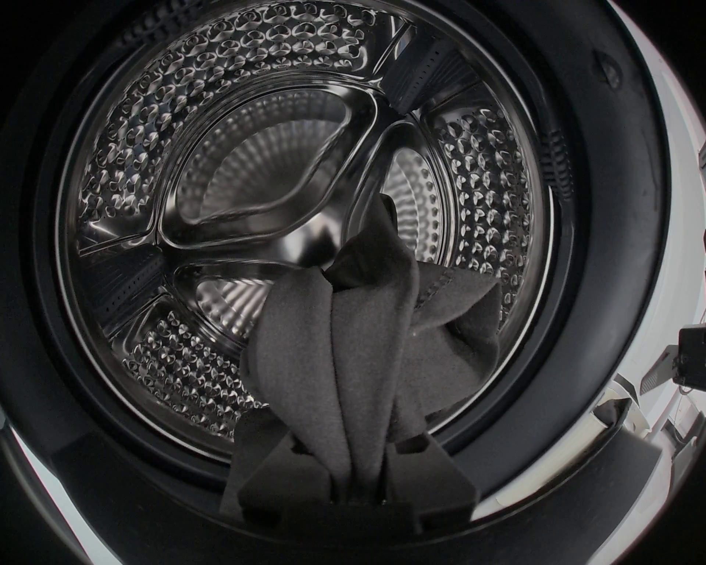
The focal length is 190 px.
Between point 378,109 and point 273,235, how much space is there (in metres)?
0.246

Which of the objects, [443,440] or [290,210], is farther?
[290,210]

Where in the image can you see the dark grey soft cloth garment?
(345, 345)

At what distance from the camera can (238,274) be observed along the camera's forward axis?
0.263 metres

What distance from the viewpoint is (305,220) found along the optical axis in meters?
0.248

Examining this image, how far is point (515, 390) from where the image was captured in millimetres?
106

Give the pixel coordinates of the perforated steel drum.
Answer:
(257, 147)

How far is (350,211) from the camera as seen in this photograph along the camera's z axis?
0.255 metres

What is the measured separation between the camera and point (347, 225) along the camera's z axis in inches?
10.19

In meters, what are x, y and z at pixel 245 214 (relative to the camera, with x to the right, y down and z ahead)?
(-0.146, -0.093, 0.232)

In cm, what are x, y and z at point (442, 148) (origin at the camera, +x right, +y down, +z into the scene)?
(14.7, -22.1, 25.5)

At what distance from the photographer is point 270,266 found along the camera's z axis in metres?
0.263

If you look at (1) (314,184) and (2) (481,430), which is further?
(1) (314,184)

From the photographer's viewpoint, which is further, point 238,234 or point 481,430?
point 238,234

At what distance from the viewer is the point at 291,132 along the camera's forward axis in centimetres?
22.8

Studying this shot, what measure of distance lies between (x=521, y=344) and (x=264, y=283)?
31.2cm

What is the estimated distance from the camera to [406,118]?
24.1 cm

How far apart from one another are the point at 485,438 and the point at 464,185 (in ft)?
1.084

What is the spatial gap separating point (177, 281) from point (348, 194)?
30.1cm
